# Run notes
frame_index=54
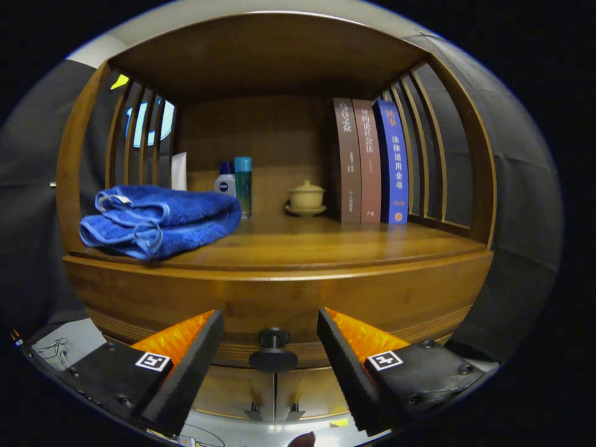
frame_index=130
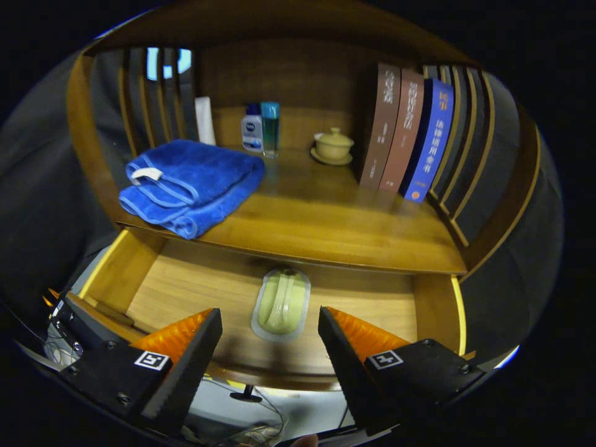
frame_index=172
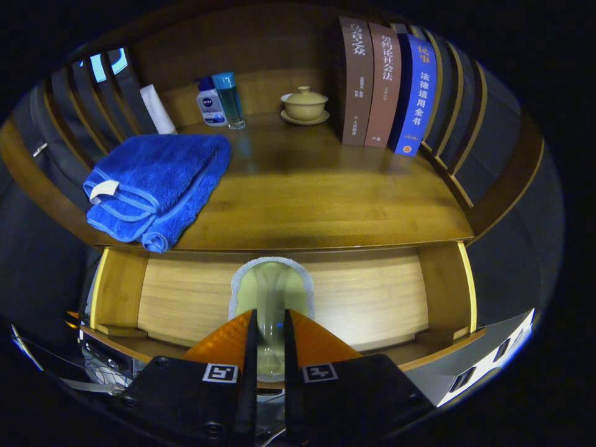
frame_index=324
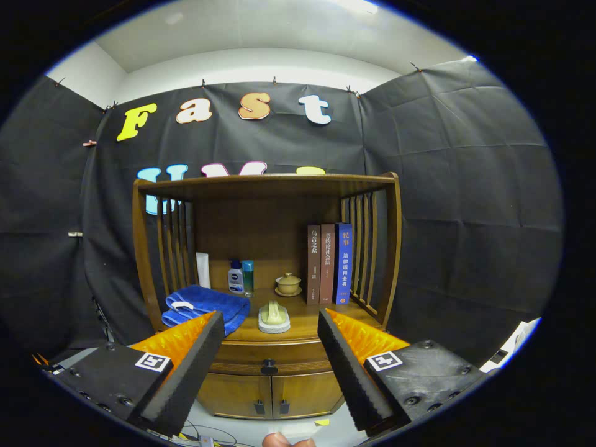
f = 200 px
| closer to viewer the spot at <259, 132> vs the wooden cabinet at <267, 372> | The wooden cabinet at <267, 372> |
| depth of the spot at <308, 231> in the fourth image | 21.9 inches |
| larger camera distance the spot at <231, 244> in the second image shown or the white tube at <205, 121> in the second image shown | The white tube at <205, 121> in the second image shown |
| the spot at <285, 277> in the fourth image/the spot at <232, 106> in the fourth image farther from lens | The spot at <232, 106> in the fourth image |
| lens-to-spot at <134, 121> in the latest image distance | 34.6 inches |
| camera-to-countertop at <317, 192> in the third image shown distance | 9.3 inches |
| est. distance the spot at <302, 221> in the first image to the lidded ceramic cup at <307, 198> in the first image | 2.6 inches |
